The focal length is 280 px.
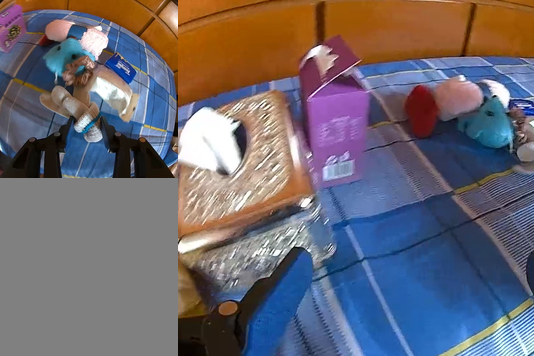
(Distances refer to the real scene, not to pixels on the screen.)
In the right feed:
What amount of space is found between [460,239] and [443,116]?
21.3 centimetres

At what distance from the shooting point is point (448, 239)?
26.9cm

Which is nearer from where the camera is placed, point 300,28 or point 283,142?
point 283,142

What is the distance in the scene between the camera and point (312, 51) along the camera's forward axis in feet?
0.926

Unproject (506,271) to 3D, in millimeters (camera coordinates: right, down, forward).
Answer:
(145, 96, 236)

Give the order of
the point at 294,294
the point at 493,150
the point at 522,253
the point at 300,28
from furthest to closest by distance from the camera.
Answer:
the point at 300,28, the point at 493,150, the point at 522,253, the point at 294,294

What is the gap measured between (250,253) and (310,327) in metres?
0.081

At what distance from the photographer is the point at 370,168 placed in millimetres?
351

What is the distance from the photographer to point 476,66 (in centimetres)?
60.1

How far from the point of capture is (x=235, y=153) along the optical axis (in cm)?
20.6

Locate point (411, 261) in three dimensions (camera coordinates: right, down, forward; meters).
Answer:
(0.050, 0.080, 0.254)

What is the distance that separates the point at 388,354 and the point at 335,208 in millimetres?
162

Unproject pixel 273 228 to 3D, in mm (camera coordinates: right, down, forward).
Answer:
(-57, 34, 185)

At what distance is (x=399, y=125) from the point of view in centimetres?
42.0

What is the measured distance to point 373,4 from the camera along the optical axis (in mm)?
508

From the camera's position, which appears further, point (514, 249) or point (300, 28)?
point (300, 28)

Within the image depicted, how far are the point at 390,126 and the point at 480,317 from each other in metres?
0.297

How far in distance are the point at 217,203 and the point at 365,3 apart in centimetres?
50.7

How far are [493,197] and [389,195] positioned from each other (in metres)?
0.128

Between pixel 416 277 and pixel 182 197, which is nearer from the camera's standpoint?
pixel 182 197

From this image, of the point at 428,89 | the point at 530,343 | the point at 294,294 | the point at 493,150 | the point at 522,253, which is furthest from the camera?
the point at 428,89

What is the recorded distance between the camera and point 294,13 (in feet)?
1.548

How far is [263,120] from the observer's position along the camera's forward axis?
9.45 inches
